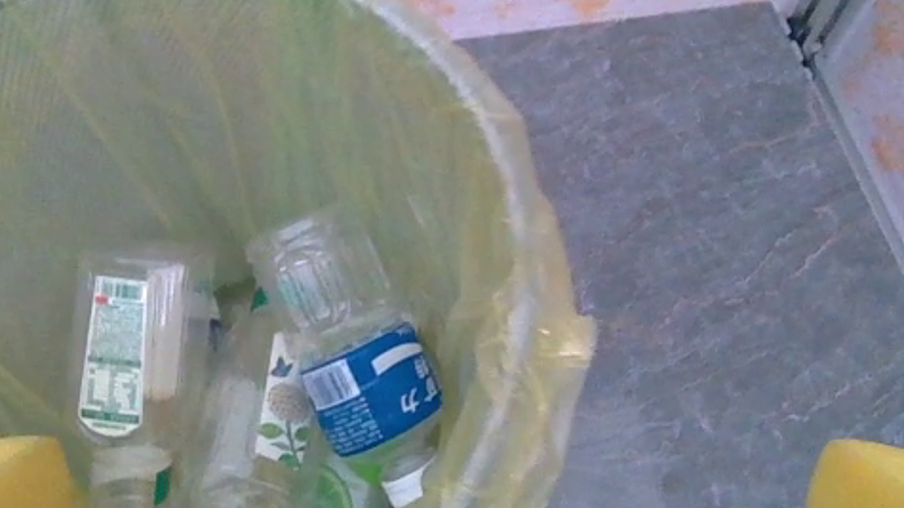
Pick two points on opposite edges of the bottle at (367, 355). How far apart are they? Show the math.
Real size ≈ 5.9 cm
Endpoints: (305, 382), (416, 335)
Size in pixels = sqrt((416 - 305)^2 + (382 - 335)^2) = 121 px
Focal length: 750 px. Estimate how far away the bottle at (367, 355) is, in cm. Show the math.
Distance = focal length * real size / size in pixels = 750 * 5.9 / 121 = 36.6 cm
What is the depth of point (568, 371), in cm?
21.1
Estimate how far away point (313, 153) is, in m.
0.347
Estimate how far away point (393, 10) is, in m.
0.266
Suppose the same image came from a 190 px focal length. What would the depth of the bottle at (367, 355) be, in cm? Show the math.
Distance = focal length * real size / size in pixels = 190 * 5.9 / 121 = 9.3 cm
